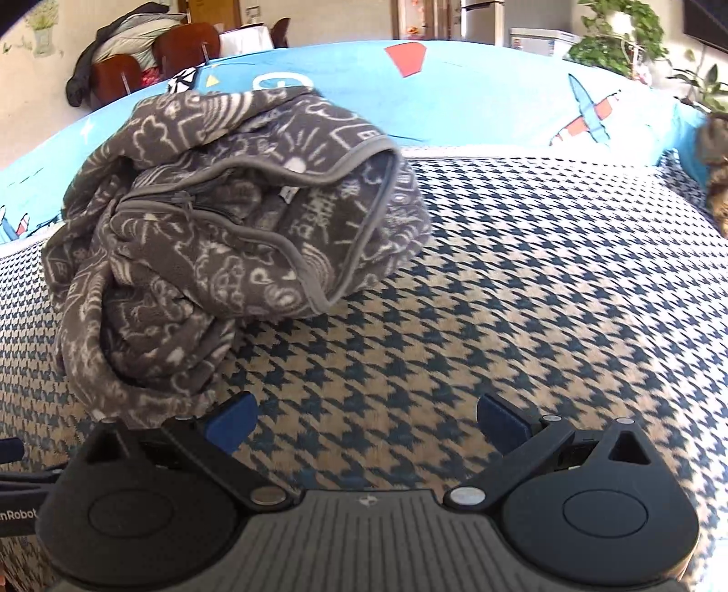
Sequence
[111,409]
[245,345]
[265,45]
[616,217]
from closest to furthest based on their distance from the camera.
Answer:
[111,409] → [245,345] → [616,217] → [265,45]

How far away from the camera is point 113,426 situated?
2.78 inches

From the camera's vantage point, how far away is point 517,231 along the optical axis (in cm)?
29.4

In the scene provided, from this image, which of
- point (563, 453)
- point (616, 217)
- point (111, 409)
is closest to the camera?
point (563, 453)

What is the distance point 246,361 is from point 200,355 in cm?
3.7

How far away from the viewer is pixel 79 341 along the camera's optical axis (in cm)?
14.0

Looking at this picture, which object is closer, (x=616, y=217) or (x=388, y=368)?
(x=388, y=368)

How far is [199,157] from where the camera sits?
0.189 meters

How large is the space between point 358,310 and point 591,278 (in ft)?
0.655

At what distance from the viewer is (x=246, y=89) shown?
0.378 metres

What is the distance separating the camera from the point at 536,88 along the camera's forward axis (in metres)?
0.387

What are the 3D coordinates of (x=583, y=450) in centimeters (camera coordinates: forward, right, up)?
(7.3, 5.8, -3.6)

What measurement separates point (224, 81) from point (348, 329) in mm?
420

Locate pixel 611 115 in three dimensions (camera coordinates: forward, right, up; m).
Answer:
(0.393, 0.424, 0.348)

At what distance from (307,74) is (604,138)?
1.604 feet

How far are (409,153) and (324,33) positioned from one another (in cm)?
393.7

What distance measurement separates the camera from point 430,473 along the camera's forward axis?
154 mm

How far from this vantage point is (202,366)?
0.189 metres

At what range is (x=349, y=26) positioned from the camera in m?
2.853

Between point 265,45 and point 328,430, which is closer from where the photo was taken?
point 328,430

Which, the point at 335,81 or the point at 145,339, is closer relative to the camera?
the point at 145,339

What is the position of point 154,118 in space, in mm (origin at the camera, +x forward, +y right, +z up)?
(150, -129, 121)

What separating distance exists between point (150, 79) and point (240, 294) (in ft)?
6.059
